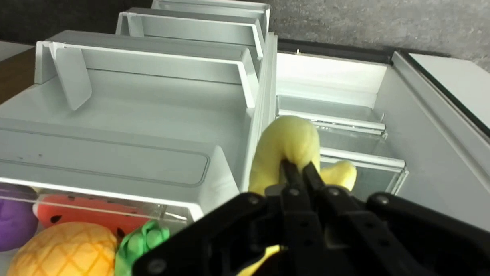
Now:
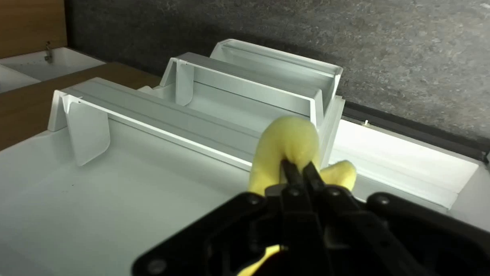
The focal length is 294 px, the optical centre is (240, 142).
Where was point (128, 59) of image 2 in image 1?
hidden
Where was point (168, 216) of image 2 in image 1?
[164, 131]
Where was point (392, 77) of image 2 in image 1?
[311, 9]
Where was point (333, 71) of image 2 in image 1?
[262, 8]
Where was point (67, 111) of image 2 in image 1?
[55, 58]
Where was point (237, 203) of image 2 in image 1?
on the gripper
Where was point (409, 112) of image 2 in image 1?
[329, 37]
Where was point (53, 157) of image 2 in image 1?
[46, 106]
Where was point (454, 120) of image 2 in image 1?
[364, 36]
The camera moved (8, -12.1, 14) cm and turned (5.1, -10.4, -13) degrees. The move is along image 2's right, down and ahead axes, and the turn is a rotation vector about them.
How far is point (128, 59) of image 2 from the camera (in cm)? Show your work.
Match in image 1: hidden, so can't triangulate
Estimated depth: about 173.6 cm
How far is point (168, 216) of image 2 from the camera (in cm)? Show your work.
Match in image 1: (164, 131)
Lens distortion: small
With the camera's turn undone = (164, 131) rotated by (-5.1, 10.4, 13) degrees = (220, 147)
Shift in y = 147 - 216 = -69 px
Pixels from centre = 147 - 142 = 5 px
Depth = (focal length * move down - pixels from centre * move ahead) / shift = (294 * (-12.1) - 5 * 14) / (-69) = (-3557.4 - 70) / (-69) = -3627.4 / (-69) = 52.6 cm
